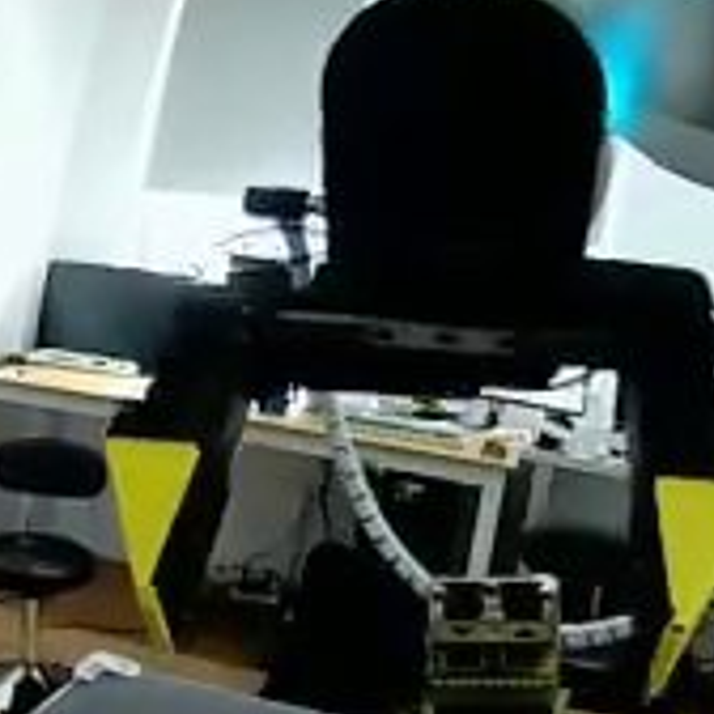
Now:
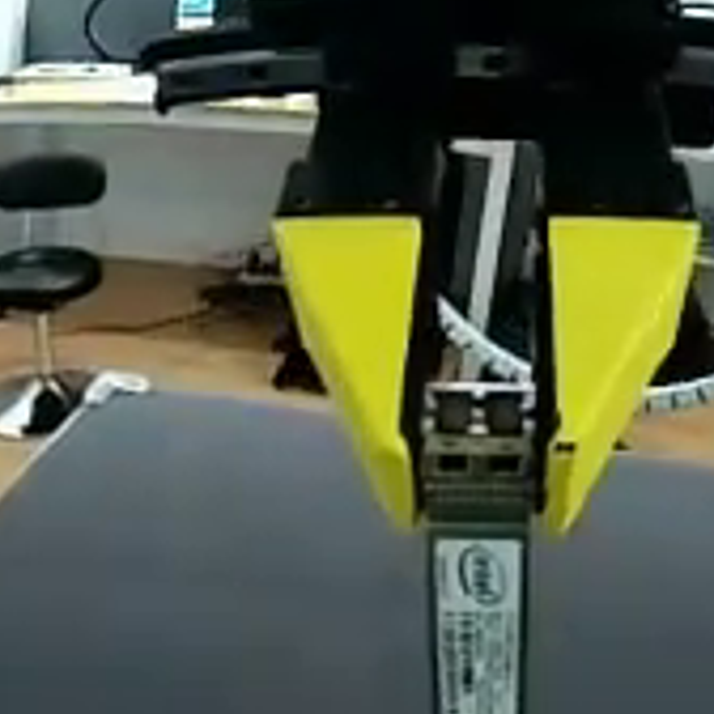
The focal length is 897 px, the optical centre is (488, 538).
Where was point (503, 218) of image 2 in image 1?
[492, 549]
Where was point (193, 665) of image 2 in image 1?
out of view
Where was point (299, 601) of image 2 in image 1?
out of view
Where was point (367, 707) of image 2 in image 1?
out of view
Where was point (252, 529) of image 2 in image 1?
out of view
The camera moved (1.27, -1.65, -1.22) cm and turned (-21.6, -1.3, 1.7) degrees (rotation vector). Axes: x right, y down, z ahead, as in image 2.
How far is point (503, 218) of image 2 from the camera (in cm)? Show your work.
Match in image 1: (492, 549)
Lens distortion: too large to triangulate
Depth ≈ 220.7 cm
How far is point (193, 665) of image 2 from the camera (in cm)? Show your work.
Match in image 1: out of view, so can't triangulate
Depth ≈ 39.4 cm
